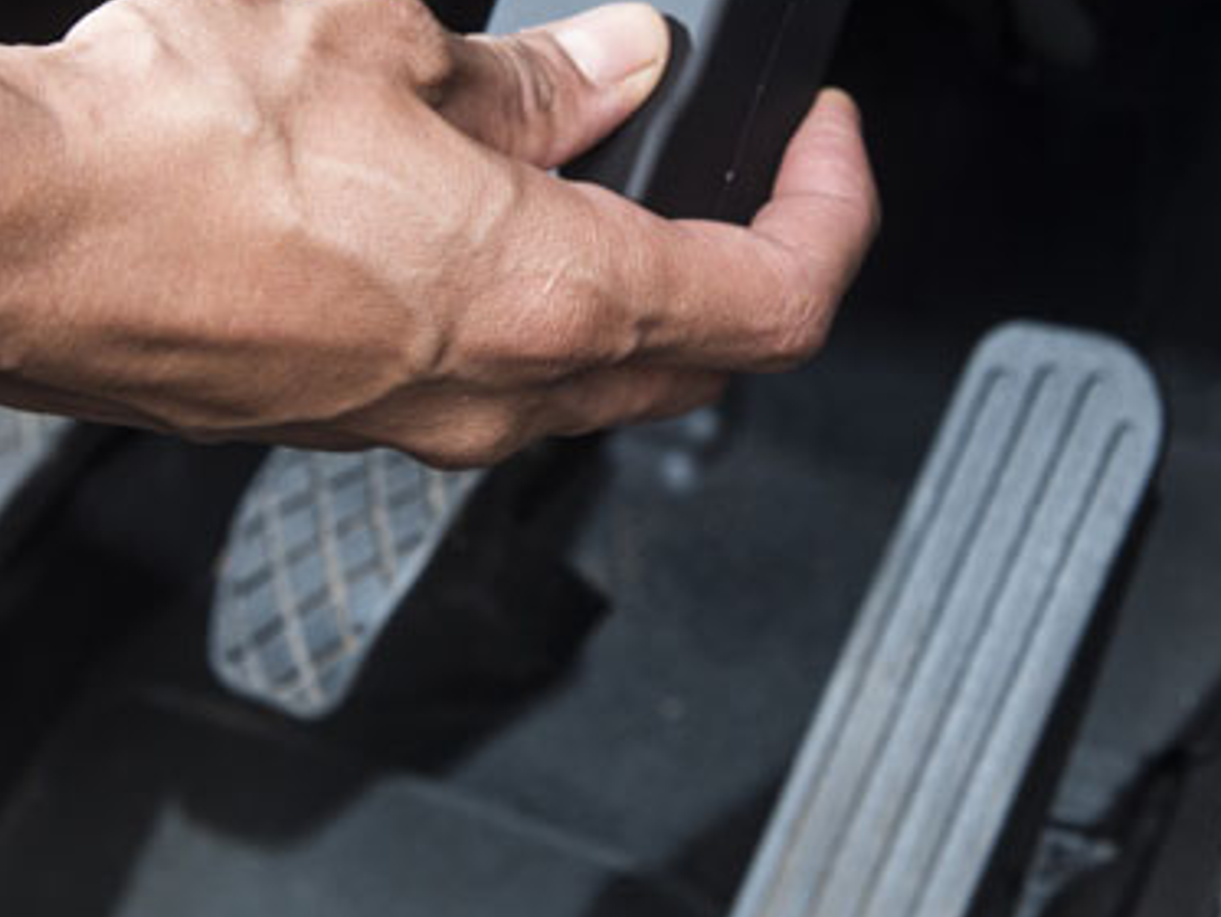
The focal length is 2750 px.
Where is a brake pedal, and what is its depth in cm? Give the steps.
Pixel: (322, 571)
Endpoints: (234, 689), (407, 456)
Apparent span = sqrt((407 - 234)^2 + (689 - 456)^2) = 290 px
Physical span: about 6.5 cm
Distance = focal length * physical span / apparent span = 2750 * 6.5 / 290 = 61.6 cm
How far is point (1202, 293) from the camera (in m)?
0.714
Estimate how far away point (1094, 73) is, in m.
0.738
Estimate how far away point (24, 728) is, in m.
0.692
